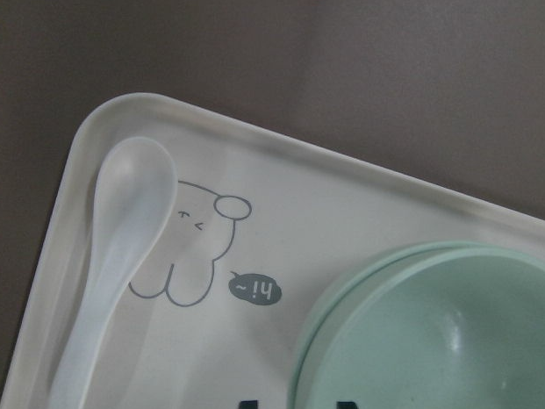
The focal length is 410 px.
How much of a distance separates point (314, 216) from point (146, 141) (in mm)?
92

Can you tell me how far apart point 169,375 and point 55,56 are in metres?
0.17

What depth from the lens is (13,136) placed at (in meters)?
0.20

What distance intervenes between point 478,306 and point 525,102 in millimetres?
118

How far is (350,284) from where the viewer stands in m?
0.20

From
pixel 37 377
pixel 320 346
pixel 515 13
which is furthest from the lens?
pixel 515 13

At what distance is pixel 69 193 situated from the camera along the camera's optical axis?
194mm

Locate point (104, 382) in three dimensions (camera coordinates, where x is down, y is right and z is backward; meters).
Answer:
(0.091, -0.086, -0.208)

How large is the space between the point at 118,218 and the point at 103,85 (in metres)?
0.07

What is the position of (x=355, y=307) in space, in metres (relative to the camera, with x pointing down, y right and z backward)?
(0.046, 0.037, -0.181)

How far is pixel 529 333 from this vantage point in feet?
0.62

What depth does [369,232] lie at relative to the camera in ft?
0.72

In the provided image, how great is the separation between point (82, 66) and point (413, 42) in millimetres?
170

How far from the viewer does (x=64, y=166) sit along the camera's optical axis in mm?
200

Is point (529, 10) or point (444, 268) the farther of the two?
point (529, 10)

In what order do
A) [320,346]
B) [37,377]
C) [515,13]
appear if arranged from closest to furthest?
[320,346] < [37,377] < [515,13]

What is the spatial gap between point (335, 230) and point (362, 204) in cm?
2.0

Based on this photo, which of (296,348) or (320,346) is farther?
(296,348)

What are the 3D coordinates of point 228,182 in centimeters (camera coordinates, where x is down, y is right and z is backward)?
(-1.1, -2.2, -20.8)

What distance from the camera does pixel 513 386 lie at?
0.649 ft

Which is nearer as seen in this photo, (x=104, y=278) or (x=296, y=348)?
(x=104, y=278)

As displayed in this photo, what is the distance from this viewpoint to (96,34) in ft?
0.65

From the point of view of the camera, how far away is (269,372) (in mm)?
219
